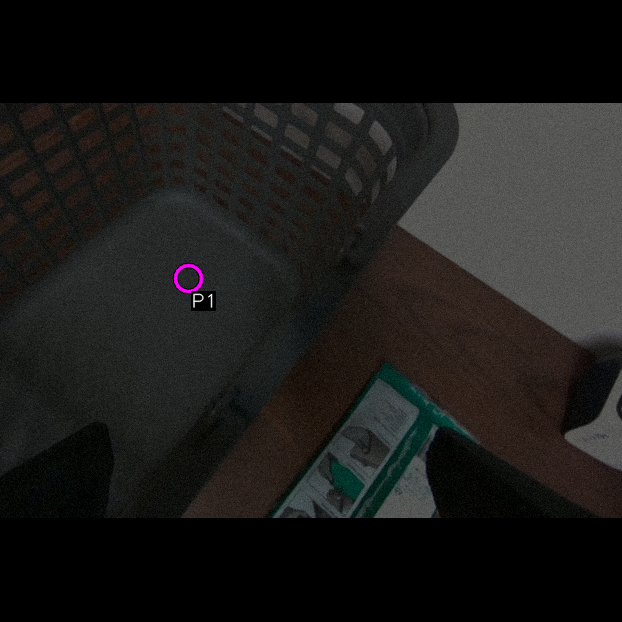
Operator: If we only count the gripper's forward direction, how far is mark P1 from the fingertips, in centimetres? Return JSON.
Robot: {"value_cm": 36.4}
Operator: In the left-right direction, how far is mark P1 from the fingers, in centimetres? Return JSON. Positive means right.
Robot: {"right_cm": -10.3}
